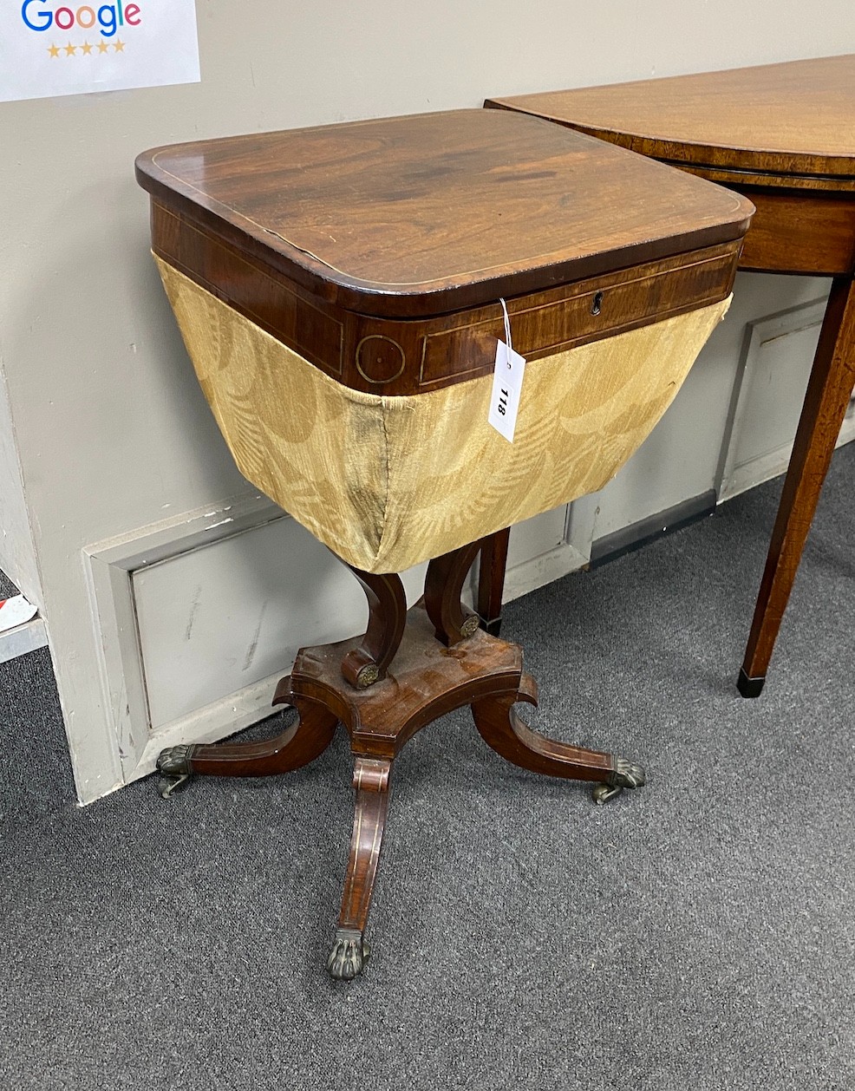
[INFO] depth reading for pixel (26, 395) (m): 1.66
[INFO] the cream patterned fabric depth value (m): 1.41
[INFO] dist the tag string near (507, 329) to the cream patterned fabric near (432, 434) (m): 0.11
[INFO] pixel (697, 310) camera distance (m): 1.55
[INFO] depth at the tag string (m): 1.40
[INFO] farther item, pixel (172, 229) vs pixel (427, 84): pixel (427, 84)
